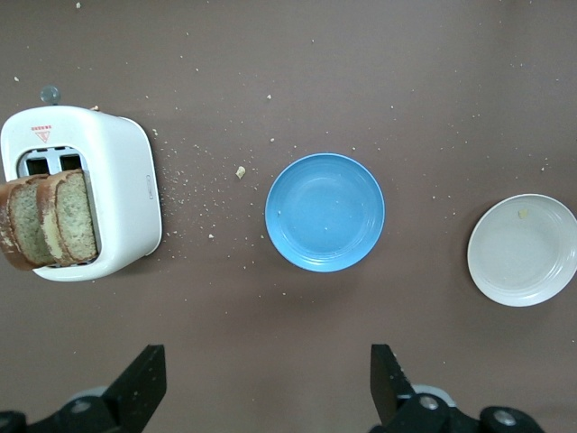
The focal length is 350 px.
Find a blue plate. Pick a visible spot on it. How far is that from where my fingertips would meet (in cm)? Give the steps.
Where the fingertips would meet: pixel (269, 352), depth ≈ 16.4 cm
Blue plate: pixel (325, 202), depth ≈ 59.2 cm
Ahead = object depth - fingertip depth = 59.2 - 16.4 = 42.8 cm
Right of the fingertips ≈ 6.9 cm
Down from the fingertips ≈ -9.2 cm
Total distance = sqrt(ahead^2 + right^2 + down^2) = sqrt(42.8^2 + 6.9^2 + (-9.2)^2) = 44.3 cm
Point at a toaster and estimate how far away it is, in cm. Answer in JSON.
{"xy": [55, 139], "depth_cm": 42.2}
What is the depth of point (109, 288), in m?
0.62
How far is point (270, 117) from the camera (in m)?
0.58
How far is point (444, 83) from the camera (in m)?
0.57
